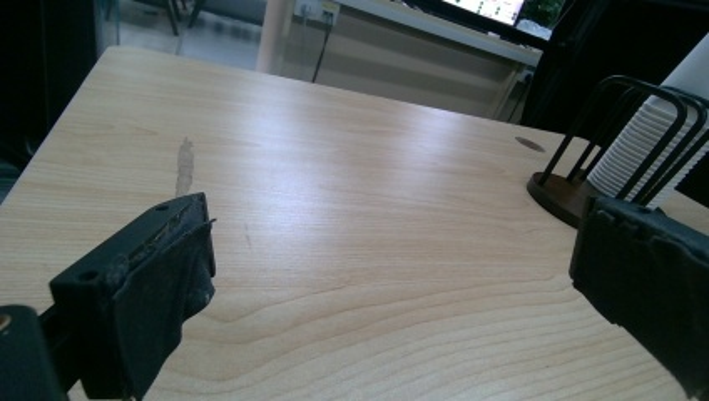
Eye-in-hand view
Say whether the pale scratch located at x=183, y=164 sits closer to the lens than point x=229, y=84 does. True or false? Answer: true
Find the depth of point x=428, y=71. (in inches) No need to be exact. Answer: roughly 67 inches
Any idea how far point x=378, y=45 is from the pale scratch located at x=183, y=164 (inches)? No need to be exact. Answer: roughly 59 inches
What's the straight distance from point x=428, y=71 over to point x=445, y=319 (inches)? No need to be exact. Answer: roughly 66 inches
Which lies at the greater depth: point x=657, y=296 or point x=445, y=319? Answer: point x=445, y=319
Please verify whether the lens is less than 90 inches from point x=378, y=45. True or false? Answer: true
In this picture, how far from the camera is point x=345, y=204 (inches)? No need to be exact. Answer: roughly 10 inches
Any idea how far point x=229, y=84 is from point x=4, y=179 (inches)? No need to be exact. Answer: roughly 41 inches
